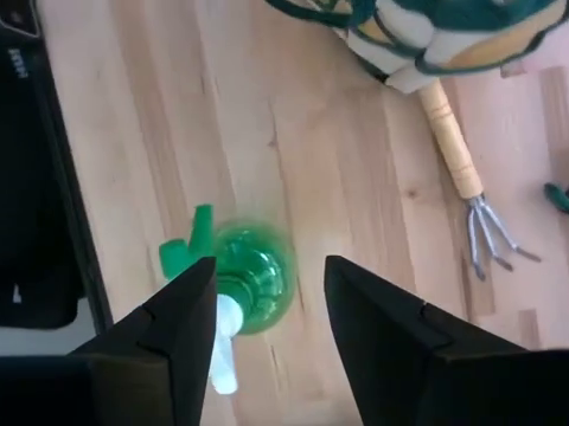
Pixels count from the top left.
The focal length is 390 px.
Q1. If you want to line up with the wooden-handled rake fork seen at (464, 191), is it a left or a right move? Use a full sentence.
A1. Relative to the gripper, the wooden-handled rake fork seen at (464, 191) is on the right.

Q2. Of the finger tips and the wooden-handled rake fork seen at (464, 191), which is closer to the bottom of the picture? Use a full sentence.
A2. The finger tips are closer to the bottom edge than the wooden-handled rake fork seen at (464, 191).

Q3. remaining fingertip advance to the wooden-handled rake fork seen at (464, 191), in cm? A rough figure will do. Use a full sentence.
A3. Along the gripper's pointing direction, the wooden-handled rake fork seen at (464, 191) lies ahead of the fingertips by 19 centimetres.

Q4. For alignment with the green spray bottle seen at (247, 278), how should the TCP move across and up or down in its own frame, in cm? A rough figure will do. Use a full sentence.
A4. The sideways and vertical offset from the gripper's axis to the green spray bottle seen at (247, 278) is 1 centimetre to the left and 7 centimetres down.

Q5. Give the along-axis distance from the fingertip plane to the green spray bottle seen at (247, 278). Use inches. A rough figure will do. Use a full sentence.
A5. Projected onto the approach axis, the distance from the fingertips to the green spray bottle seen at (247, 278) comes to 5 inches.

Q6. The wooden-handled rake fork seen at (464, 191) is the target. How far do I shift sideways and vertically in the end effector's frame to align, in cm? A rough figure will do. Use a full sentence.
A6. Aligning the claw with the wooden-handled rake fork seen at (464, 191) in the gripper's own frame takes 16 centimetres to the right and 4 centimetres down.

